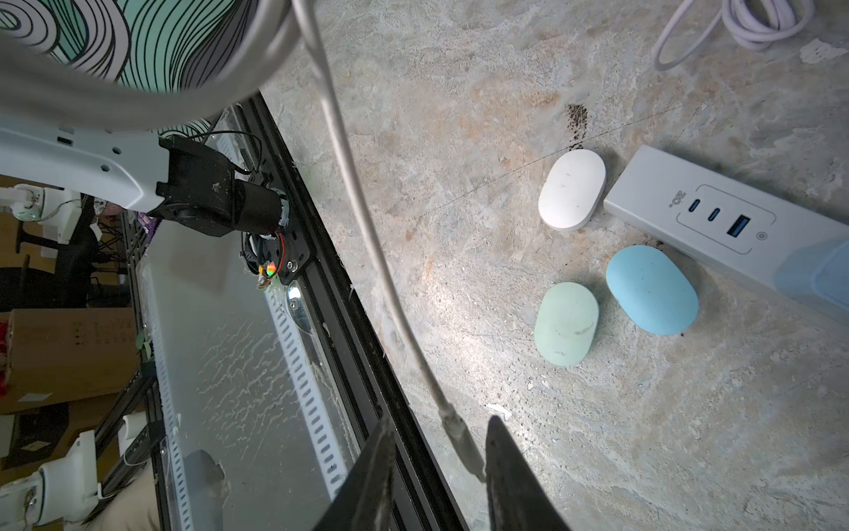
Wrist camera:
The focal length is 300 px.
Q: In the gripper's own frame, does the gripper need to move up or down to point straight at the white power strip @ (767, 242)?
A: up
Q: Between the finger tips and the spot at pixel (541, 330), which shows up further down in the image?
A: the finger tips
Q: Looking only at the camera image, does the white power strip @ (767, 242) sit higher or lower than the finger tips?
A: higher
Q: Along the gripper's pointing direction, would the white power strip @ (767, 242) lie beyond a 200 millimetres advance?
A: no
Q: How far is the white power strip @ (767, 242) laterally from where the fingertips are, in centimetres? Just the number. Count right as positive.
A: 19.1
